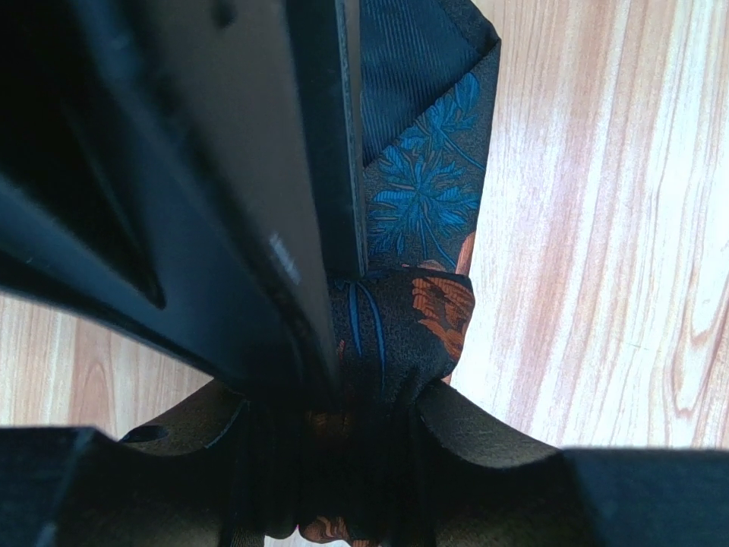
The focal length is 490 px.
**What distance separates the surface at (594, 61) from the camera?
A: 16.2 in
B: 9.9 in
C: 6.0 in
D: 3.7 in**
C

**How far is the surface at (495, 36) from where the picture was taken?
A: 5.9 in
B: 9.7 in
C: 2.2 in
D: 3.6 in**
A

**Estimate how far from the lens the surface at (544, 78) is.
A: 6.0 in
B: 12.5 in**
A

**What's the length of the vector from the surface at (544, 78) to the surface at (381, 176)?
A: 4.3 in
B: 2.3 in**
B

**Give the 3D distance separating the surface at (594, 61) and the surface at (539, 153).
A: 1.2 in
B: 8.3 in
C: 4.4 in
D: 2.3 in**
A

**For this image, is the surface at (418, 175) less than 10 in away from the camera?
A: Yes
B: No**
A

